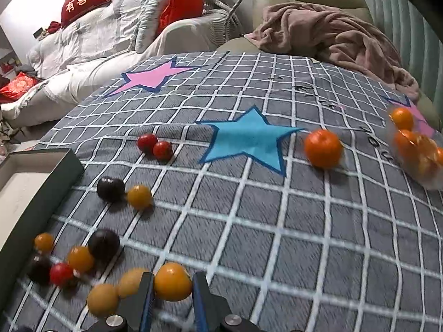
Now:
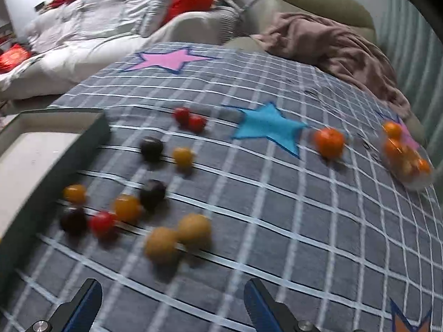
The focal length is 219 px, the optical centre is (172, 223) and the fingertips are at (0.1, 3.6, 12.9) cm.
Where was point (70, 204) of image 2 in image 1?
[40, 253]
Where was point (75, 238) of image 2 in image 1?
[45, 286]
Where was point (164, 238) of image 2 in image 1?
[105, 294]
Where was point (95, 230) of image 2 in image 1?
[55, 281]
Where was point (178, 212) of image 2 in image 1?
[129, 262]
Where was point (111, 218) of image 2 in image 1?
[69, 269]
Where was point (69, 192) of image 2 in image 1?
[38, 241]
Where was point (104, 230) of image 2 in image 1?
[62, 281]
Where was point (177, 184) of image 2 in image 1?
[134, 228]
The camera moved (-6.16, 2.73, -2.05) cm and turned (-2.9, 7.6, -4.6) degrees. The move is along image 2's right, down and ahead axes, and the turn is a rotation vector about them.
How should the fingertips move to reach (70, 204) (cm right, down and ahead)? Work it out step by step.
Same point in image 1: (40, 253)
Lens distortion: too large to triangulate
Estimated depth: about 20.0 cm
Right of the camera: about -10.1 cm
Down from the camera: about -1.9 cm
From the fingertips = (right, down, depth) - fingertips = (-10.1, -1.9, 20.0) - (0.1, 3.6, 12.9) = (-10.2, -5.5, 7.1) cm
Would closing now pinch that exact spot? no
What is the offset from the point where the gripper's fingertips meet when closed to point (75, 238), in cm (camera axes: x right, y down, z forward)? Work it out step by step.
Same point in image 1: (45, 286)
Lens distortion: too large to triangulate
Estimated depth: about 18.0 cm
Right of the camera: about -8.5 cm
Down from the camera: about 1.3 cm
From the fingertips = (right, down, depth) - fingertips = (-8.5, 1.3, 18.0) - (0.1, 3.6, 12.9) = (-8.6, -2.3, 5.1) cm
Would closing now pinch that exact spot? no
